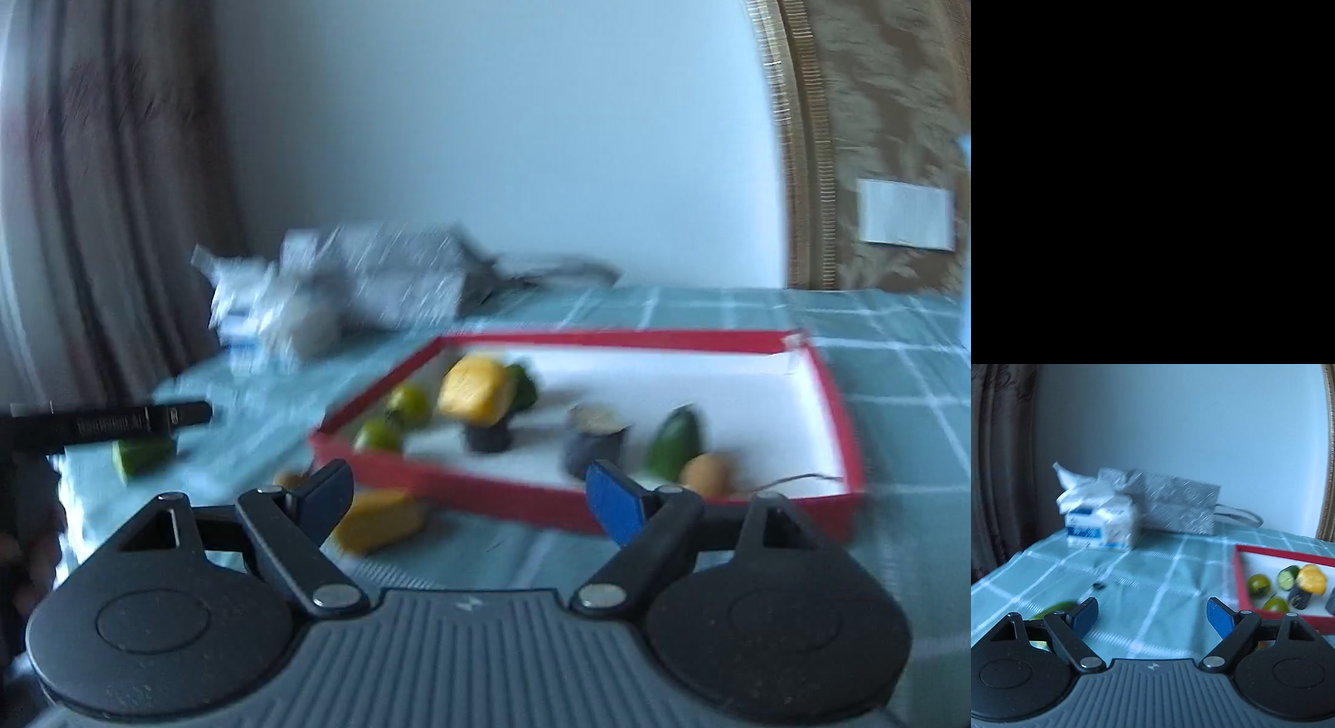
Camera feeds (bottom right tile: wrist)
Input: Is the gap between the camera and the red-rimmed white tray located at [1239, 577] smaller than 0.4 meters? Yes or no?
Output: yes
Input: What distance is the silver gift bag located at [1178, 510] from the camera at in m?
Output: 0.47
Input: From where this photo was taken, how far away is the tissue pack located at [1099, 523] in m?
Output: 0.37
